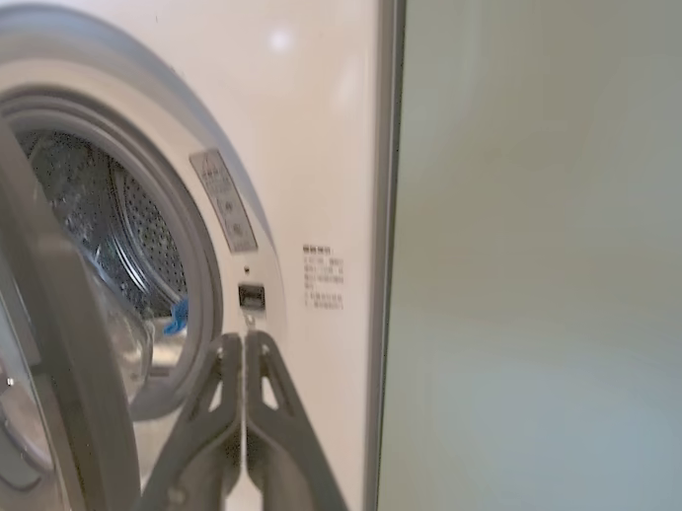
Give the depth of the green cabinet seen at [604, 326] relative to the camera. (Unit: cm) approximately 31.1 cm
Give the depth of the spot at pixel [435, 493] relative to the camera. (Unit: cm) approximately 38.0 cm
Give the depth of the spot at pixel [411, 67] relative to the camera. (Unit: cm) approximately 28.7 cm
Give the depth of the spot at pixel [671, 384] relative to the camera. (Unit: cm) approximately 31.4 cm
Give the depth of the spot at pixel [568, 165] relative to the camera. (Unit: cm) approximately 28.7 cm
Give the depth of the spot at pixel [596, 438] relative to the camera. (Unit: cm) approximately 33.5 cm
